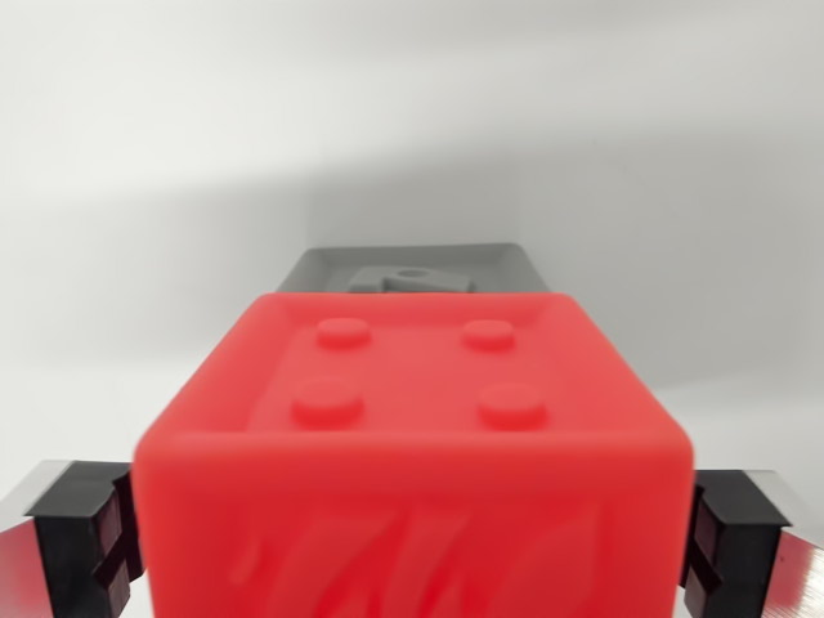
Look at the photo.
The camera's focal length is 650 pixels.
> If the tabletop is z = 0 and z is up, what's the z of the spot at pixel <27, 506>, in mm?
85 mm
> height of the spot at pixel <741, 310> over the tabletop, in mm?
0 mm
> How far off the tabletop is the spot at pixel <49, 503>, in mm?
84 mm
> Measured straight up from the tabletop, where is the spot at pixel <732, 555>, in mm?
84 mm
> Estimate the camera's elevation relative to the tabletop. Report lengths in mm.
161 mm
